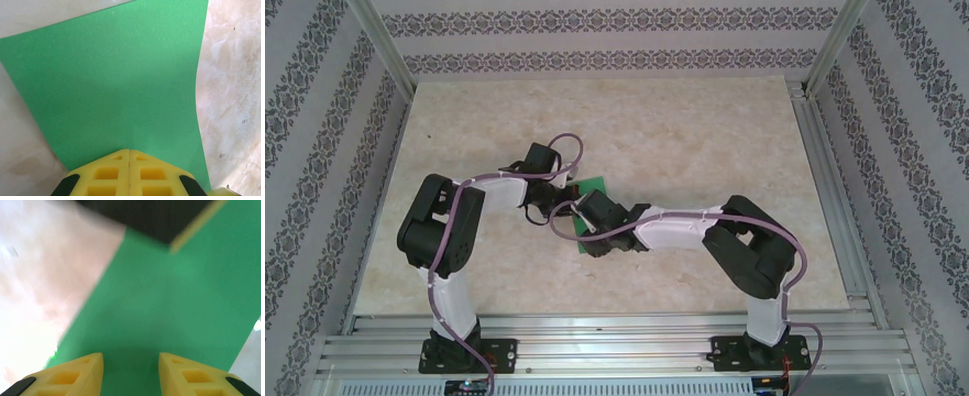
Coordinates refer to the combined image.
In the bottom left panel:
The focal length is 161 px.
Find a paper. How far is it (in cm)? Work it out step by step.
Location: (171, 314)
Endpoints: (112, 259), (246, 338)
Apparent size = √((246 - 112)² + (338 - 259)²) = 156 px
Real size ≈ 9.6 cm
Depth = focal length × real size / apparent size = 161 × 9.6 / 156 = 9.9 cm
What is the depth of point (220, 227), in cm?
10.1
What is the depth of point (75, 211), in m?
0.103
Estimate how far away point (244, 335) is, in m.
0.097
